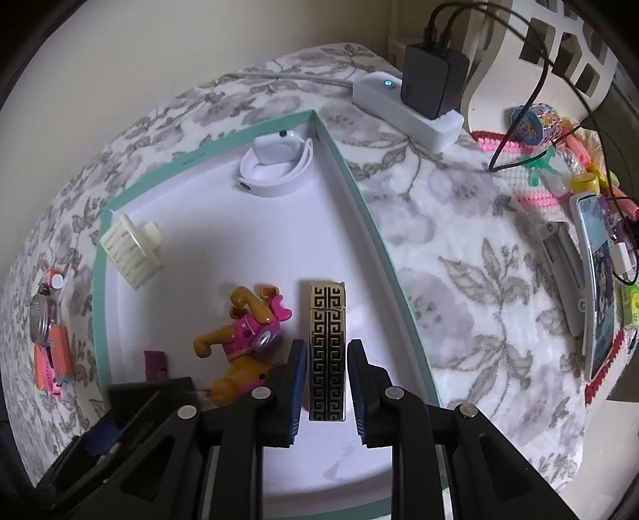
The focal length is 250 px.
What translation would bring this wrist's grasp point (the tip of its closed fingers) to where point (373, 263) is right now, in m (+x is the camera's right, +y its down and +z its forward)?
(0.031, -0.049, 0.028)

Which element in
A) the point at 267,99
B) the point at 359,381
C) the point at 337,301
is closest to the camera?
the point at 359,381

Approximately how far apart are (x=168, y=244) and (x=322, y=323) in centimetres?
14.8

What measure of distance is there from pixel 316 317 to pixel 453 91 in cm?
20.9

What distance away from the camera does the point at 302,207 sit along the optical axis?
0.580 ft

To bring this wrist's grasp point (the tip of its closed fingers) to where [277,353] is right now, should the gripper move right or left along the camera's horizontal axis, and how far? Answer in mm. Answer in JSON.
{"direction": "left", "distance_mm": 30}

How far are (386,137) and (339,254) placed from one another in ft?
0.430

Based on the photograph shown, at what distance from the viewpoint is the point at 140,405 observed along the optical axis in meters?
0.093

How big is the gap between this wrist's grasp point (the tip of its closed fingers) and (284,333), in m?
0.035

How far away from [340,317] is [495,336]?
11.4cm

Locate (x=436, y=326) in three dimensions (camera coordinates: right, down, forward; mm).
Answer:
(74, 29, 148)

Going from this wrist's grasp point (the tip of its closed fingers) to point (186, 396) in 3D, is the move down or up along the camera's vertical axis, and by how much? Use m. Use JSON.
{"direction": "down", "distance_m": 0.030}

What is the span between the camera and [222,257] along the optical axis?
6.68 inches

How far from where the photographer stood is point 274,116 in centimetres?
21.6

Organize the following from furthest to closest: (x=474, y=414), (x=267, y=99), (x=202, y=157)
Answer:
(x=267, y=99)
(x=202, y=157)
(x=474, y=414)

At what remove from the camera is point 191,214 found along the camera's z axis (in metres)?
0.184

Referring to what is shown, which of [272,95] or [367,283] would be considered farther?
[272,95]

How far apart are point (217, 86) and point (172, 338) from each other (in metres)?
0.350

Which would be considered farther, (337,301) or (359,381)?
(337,301)

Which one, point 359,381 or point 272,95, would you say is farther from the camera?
point 272,95

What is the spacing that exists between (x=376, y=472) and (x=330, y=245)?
158 millimetres

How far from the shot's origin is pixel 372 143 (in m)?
0.195

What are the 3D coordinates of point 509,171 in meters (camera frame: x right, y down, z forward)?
(0.206, -0.122, 0.195)

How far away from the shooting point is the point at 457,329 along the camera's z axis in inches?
5.75

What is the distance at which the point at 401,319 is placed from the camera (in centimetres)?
13.7

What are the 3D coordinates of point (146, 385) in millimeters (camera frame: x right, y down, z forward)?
(-96, 56, 98)

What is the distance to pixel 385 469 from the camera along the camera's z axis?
4.80 inches
